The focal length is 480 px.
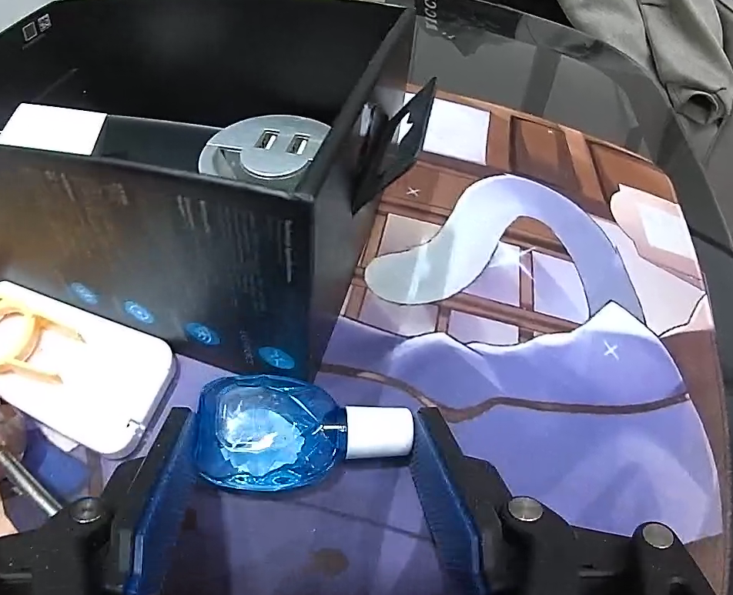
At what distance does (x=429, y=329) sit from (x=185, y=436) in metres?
0.084

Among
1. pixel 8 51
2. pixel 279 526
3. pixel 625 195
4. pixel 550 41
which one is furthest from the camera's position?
pixel 550 41

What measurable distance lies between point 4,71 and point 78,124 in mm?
52

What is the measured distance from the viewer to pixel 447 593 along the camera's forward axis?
0.104 metres

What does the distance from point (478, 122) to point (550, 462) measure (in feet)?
0.587

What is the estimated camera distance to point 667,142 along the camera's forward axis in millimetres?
274

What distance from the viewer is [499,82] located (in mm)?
280

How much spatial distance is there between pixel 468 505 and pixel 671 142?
31.8 centimetres

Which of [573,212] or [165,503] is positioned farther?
[573,212]

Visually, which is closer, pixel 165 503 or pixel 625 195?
pixel 165 503

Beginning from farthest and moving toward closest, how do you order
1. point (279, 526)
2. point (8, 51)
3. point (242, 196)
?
point (8, 51)
point (279, 526)
point (242, 196)

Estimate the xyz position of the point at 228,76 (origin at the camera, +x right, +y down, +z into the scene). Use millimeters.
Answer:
(-58, -97, 184)

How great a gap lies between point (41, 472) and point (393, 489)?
4.02 inches

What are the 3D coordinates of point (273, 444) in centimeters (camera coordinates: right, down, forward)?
(-2.2, 3.6, 11.0)

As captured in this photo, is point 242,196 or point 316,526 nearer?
point 242,196

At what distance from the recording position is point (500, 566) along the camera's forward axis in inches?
2.74

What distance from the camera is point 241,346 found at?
0.395 feet

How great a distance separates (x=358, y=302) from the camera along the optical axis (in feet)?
0.514

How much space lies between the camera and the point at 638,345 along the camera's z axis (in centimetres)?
15.9

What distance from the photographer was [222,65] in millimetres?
179

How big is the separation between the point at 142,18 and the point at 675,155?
0.328 m

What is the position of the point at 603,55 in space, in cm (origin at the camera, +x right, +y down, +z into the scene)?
(23.4, -22.8, 36.8)

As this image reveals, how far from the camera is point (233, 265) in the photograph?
0.095m
